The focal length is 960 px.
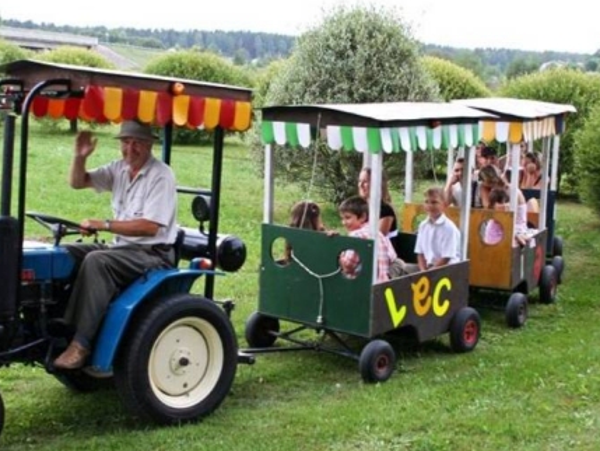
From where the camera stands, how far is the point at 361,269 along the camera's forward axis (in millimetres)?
6721

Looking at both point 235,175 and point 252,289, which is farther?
point 235,175

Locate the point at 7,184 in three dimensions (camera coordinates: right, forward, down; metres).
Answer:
(-1.43, 4.67, -0.20)

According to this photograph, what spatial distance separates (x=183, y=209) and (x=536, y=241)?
5.61 m

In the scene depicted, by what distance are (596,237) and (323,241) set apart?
814cm

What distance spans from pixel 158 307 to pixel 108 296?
303mm

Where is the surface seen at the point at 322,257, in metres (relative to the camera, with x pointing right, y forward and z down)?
(0.16, 6.89, 0.23)

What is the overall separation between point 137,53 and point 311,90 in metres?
54.4

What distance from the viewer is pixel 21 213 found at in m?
4.81

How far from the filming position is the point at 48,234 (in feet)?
37.6

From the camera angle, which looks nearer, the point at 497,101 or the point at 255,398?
the point at 255,398

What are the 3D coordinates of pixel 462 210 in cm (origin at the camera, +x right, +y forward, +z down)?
(135, 808, -12)

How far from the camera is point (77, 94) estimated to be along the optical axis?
497 cm

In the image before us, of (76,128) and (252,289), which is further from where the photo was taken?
(76,128)

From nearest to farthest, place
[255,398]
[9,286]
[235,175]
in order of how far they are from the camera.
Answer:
[9,286] < [255,398] < [235,175]

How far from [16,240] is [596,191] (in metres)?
11.2

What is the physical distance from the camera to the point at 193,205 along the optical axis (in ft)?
20.8

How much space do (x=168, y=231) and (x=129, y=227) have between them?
0.28 meters

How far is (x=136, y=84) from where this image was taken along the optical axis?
5.18 metres

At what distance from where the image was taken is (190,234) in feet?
20.7

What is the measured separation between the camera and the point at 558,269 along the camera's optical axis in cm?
1039

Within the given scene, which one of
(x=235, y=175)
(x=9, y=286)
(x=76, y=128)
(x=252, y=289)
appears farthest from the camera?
(x=76, y=128)

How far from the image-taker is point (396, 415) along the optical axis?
5.86 meters
